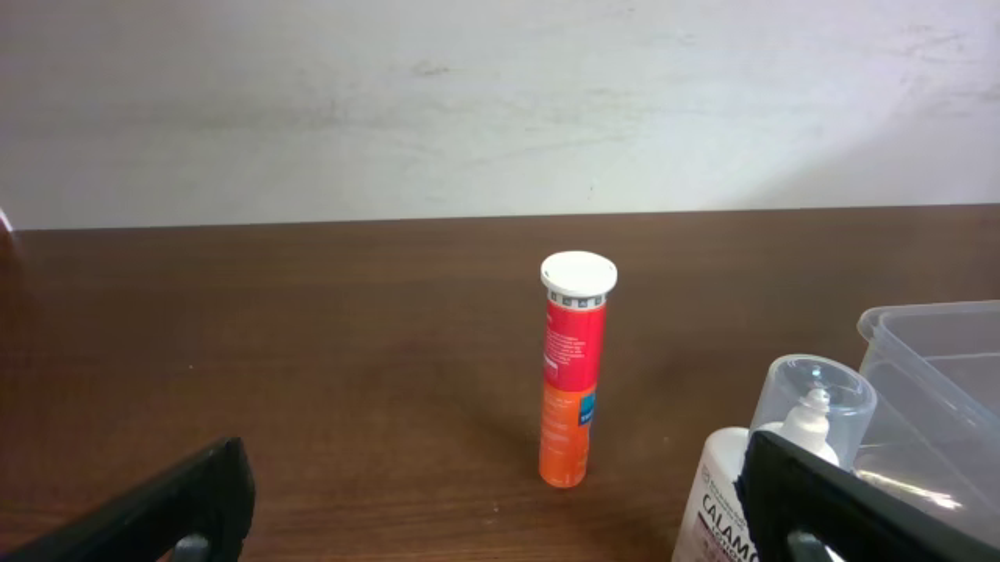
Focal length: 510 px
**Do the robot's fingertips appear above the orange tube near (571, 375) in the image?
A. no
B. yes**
A

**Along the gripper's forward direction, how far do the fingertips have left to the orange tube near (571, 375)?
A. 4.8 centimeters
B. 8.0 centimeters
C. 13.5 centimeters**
C

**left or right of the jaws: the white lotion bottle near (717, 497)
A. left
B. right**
B

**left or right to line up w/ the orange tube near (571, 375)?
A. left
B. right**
B

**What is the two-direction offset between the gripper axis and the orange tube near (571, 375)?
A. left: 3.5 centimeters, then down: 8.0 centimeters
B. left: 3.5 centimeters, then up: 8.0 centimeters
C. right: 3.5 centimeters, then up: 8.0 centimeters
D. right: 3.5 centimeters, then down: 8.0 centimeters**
D

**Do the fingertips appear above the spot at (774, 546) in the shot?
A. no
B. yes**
B

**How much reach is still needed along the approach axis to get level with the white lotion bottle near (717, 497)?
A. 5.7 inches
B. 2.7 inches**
B

